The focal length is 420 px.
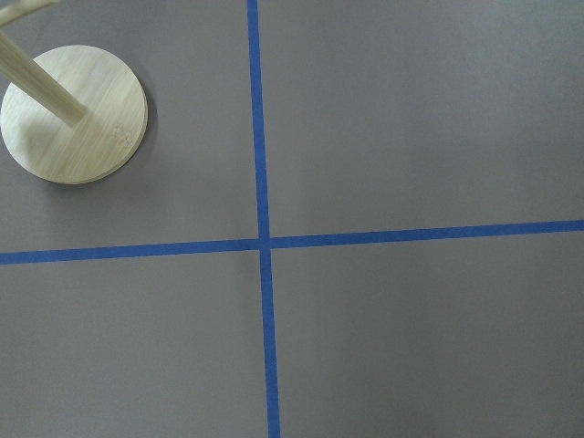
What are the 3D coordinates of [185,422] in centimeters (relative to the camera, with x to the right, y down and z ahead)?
(-9.1, 17.1, 36.0)

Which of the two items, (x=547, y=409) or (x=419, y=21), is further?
(x=419, y=21)

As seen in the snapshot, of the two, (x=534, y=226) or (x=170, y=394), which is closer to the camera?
(x=170, y=394)

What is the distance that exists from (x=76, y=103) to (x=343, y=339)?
30.7 cm

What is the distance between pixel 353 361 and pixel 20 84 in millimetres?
338

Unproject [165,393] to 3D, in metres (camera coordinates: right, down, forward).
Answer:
(-0.108, 0.147, 0.363)

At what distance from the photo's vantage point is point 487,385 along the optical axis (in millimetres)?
371

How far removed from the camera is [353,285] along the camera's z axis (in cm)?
37.8

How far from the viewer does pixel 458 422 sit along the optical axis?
36.6 cm

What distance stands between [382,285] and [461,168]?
131 mm

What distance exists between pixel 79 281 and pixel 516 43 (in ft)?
1.521

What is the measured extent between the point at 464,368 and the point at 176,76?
37.1 cm

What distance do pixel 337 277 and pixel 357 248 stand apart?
32mm

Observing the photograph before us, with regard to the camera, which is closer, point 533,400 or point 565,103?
point 533,400

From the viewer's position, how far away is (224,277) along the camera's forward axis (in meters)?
0.376

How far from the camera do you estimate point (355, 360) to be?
0.370m

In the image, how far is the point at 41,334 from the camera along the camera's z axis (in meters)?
0.366

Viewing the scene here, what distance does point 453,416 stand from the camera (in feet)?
1.204

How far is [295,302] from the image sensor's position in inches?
14.76

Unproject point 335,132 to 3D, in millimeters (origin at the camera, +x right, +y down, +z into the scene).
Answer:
(40, -82, 394)

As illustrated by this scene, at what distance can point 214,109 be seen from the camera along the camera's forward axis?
393mm
